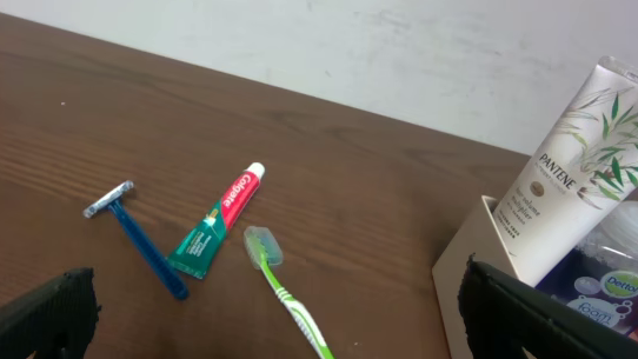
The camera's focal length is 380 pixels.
1. Viewed in portrait after a clockwise quarter-turn, does the toothpaste tube at (191,259) lie toward the bottom or top?
top
2. Where, right or left, would the toothpaste tube at (191,259) be in a left-right mirrored copy of the picture?
right
3. Looking through the wrist camera, on which side of the gripper would you find the white Pantene tube at (583,171): right or left?
right
